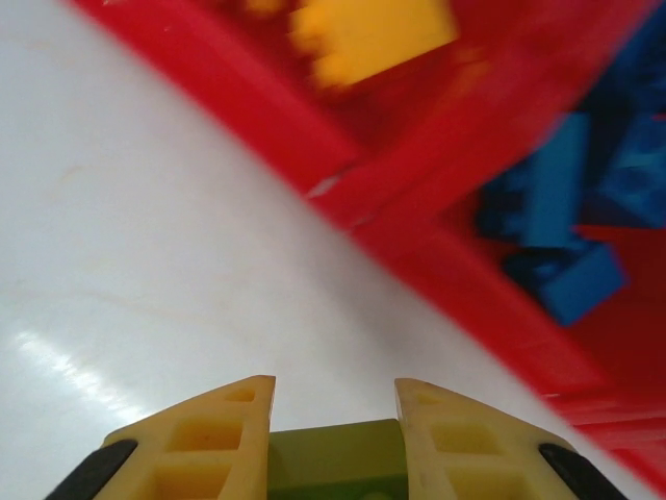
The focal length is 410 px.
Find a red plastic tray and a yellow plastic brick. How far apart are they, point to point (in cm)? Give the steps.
Red plastic tray: pixel (391, 158), depth ≈ 11.0 cm
Yellow plastic brick: pixel (359, 39), depth ≈ 12.7 cm
Offset in the image plane ≈ 4.2 cm
Depth offset = 12.7 - 11.0 = 1.7 cm
Straight-line distance = √(offset in the image plane² + depth offset²) = √(4.2² + 1.7²) = 4.5 cm
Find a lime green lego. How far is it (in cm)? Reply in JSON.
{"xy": [355, 460], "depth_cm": 6.6}
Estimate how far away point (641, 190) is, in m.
0.14
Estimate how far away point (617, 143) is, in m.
0.14
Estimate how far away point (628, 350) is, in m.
0.15
